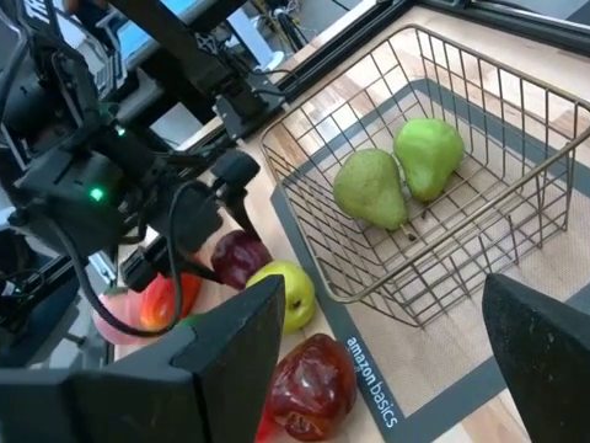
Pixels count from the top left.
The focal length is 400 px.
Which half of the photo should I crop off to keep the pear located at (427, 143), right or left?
Left
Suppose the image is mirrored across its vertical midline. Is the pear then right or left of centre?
Left
